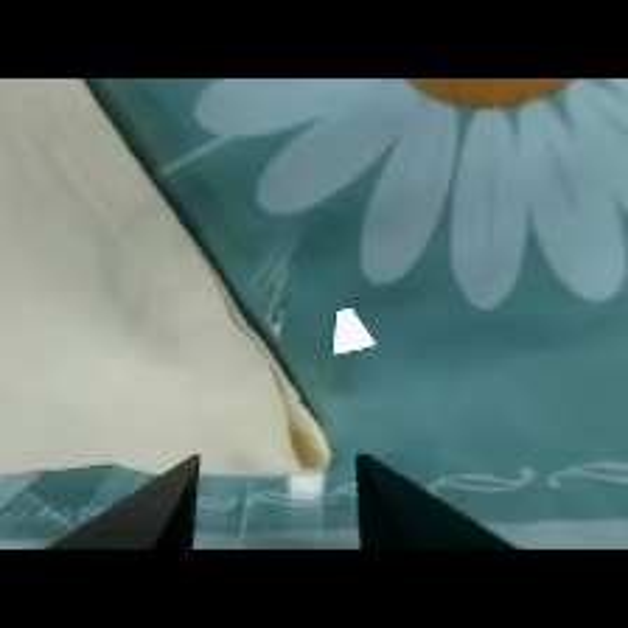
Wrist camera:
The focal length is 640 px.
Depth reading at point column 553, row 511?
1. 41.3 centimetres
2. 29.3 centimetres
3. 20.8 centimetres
3. 20.8 centimetres

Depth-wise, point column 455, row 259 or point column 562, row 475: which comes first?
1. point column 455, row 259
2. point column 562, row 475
1. point column 455, row 259

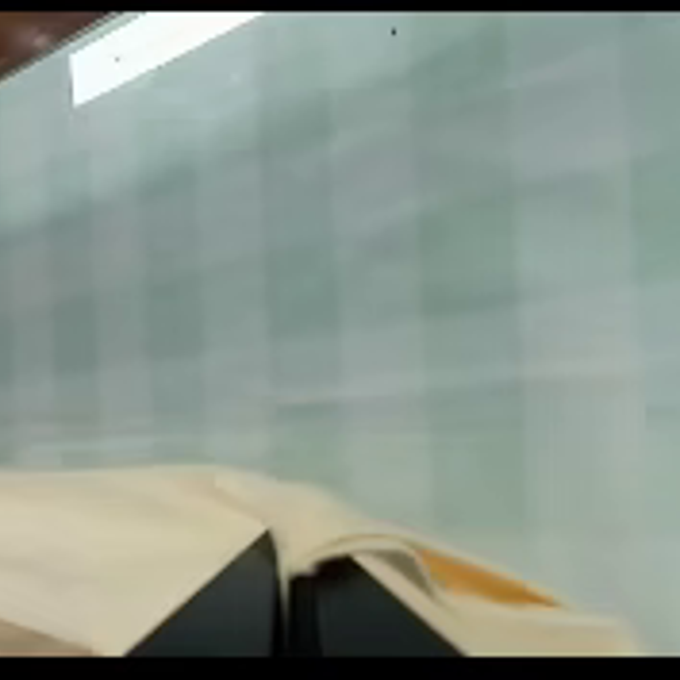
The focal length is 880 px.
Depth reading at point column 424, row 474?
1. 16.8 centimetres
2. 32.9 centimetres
2. 32.9 centimetres

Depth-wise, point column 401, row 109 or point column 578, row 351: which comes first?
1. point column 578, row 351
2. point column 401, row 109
1. point column 578, row 351

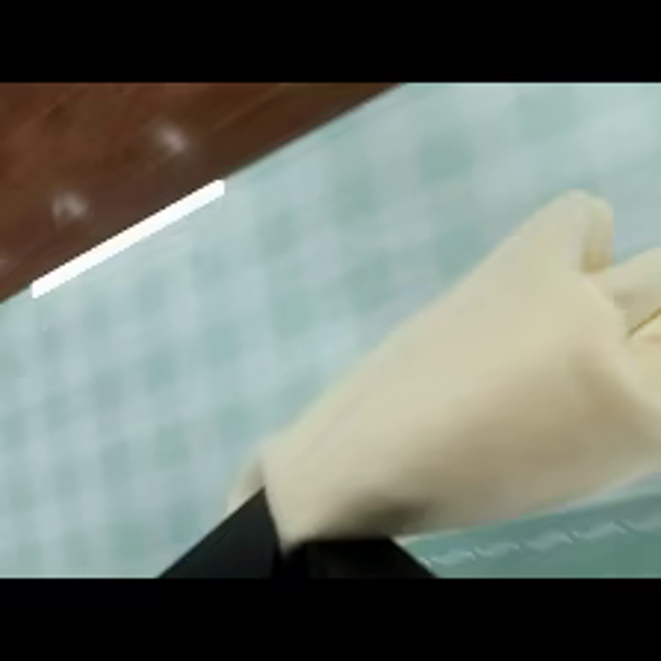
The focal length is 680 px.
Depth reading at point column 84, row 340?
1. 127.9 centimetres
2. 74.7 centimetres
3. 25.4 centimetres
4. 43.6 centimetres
2. 74.7 centimetres

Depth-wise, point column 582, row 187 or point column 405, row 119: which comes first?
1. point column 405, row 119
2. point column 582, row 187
2. point column 582, row 187

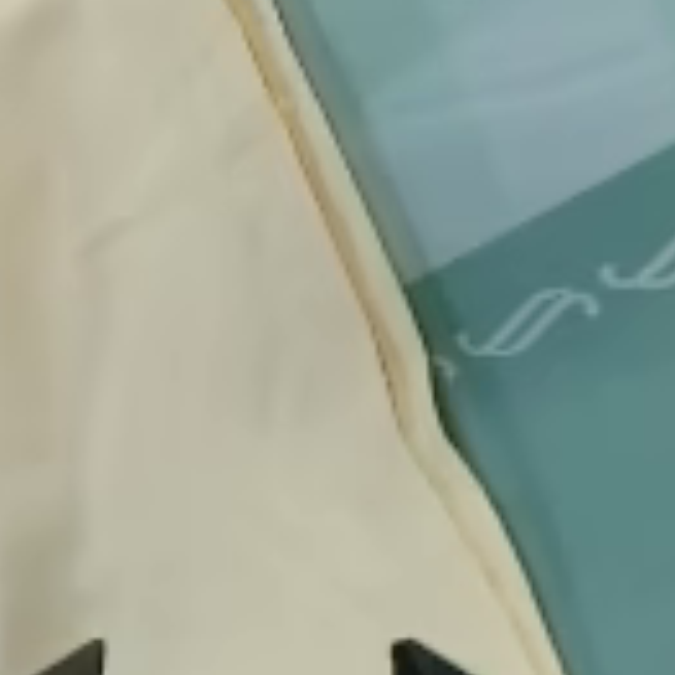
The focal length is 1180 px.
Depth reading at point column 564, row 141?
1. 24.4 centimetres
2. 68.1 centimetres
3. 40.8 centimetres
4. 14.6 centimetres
1. 24.4 centimetres

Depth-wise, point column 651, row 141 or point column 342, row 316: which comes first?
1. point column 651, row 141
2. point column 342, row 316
1. point column 651, row 141

